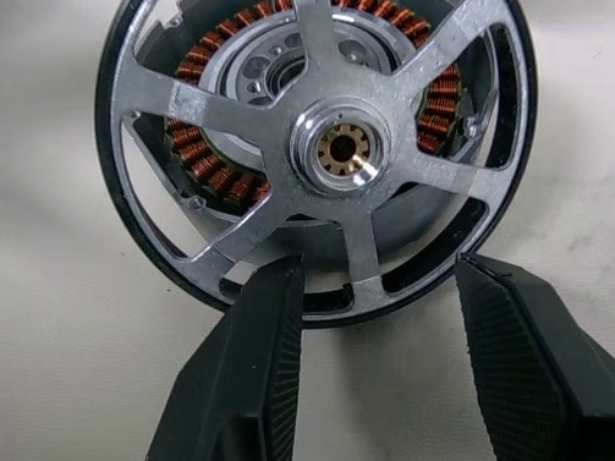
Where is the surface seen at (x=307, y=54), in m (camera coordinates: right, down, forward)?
(0.000, -0.029, 0.080)

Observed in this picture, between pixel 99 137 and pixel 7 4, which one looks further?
pixel 7 4

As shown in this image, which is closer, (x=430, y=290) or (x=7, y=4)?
(x=430, y=290)

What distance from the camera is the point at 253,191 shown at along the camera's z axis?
107mm

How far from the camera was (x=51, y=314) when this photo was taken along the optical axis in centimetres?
12.7

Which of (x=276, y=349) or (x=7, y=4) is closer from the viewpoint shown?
(x=276, y=349)

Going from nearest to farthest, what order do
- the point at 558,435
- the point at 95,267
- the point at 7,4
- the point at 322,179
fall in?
the point at 558,435
the point at 322,179
the point at 95,267
the point at 7,4

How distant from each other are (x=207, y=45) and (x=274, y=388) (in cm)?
9.6

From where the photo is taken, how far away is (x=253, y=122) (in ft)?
0.270

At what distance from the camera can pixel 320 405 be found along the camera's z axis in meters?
0.108

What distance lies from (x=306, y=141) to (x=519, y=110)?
49mm

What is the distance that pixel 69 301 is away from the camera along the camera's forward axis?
5.05 inches

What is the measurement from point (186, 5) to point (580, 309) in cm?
12.4

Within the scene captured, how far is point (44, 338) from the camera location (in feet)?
0.409

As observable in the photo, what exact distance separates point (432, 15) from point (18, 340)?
0.448 feet

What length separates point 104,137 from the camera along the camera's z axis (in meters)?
0.091

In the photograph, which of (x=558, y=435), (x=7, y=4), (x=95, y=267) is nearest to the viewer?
(x=558, y=435)

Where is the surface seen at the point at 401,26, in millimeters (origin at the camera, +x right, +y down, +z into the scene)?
(25, -53, 123)

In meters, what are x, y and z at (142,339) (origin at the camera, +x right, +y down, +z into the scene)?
(-0.040, 0.027, 0.120)

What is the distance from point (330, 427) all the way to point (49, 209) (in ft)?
0.333

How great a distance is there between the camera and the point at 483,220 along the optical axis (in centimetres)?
10.7

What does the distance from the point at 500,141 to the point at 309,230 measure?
48 millimetres

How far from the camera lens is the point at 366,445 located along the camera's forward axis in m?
0.103
